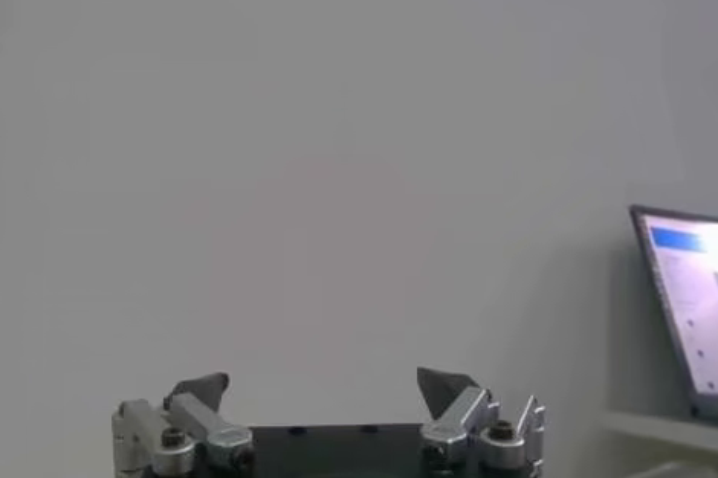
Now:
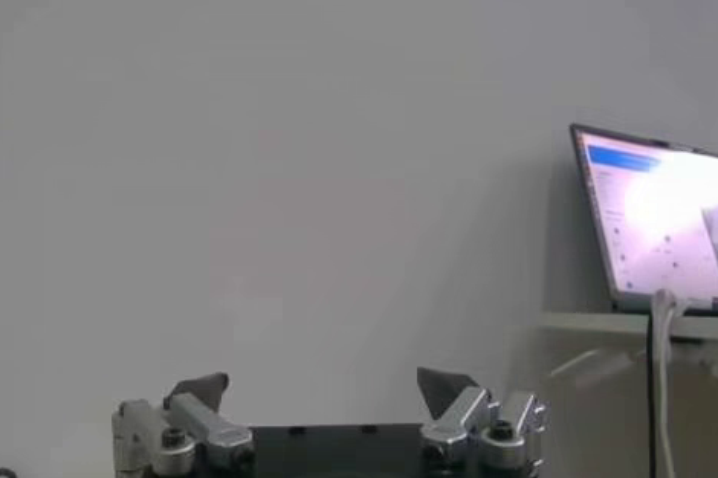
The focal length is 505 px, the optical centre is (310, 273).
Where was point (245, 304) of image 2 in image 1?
[289, 401]
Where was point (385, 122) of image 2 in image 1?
[433, 210]
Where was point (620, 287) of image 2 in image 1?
[700, 389]
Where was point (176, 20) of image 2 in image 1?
[224, 119]
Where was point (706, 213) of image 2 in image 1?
out of view
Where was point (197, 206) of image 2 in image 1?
[242, 301]
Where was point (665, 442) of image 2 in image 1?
out of view
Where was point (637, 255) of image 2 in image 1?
[717, 350]
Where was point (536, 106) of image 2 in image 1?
[592, 186]
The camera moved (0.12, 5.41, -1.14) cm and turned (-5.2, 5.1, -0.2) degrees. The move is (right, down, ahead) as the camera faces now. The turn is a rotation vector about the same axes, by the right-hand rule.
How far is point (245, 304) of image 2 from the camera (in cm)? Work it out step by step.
In image 1: (289, 401)
Lens distortion: small
Corrected for the turn = (289, 401) rotated by (5.2, -5.1, 0.2) degrees = (244, 354)
Disparity in y = 354 - 304 = 50 px
Pixels from centre = 354 - 273 = 81 px
Depth = (focal length * move down - pixels from centre * move ahead) / disparity = (505 * 5.41 - 81 * (-1.14)) / 50 = (2732.05 - (-92.34)) / 50 = 2824.39 / 50 = 56.5 cm
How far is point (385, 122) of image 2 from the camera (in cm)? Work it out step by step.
In image 1: (433, 210)
Lens distortion: small
Corrected for the turn = (433, 210) rotated by (5.2, -5.1, 0.2) degrees = (388, 165)
Disparity in y = 165 - 122 = 43 px
Pixels from centre = 165 - 273 = -108 px
Depth = (focal length * move down - pixels from centre * move ahead) / disparity = (505 * 5.41 - (-108) * (-1.14)) / 43 = (2732.05 - 123.12) / 43 = 2608.93 / 43 = 60.7 cm
